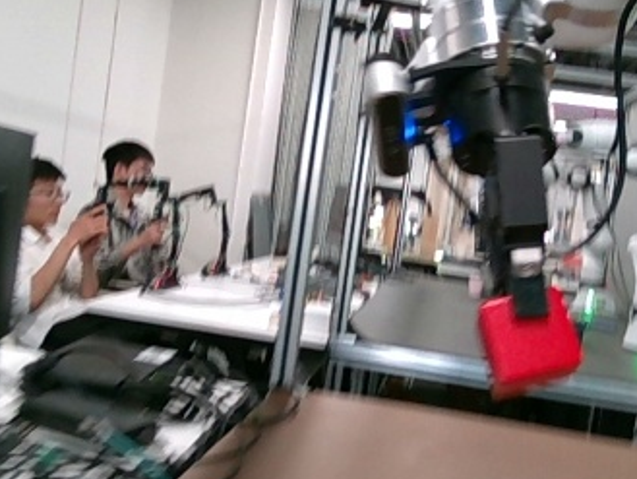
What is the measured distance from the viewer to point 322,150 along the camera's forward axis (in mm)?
1375

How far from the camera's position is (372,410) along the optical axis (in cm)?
139.1

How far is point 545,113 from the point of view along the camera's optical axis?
1.757 feet

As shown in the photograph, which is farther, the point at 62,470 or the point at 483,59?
the point at 62,470

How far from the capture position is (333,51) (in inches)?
53.34

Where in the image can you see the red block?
[531,342]

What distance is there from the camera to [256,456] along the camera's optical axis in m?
1.067

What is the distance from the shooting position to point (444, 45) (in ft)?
1.843

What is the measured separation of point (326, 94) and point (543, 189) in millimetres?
905

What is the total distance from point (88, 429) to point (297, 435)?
32.6cm

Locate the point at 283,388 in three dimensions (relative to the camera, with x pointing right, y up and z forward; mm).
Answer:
(-62, -275, 1392)

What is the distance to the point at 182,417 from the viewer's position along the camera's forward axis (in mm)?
1174

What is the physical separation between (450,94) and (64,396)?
2.689 ft

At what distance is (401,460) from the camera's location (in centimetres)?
112.0

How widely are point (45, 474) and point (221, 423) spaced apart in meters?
0.356

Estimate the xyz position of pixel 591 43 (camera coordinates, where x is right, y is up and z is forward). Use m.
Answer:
(0.233, 0.167, 0.623)

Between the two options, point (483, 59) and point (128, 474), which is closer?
point (483, 59)
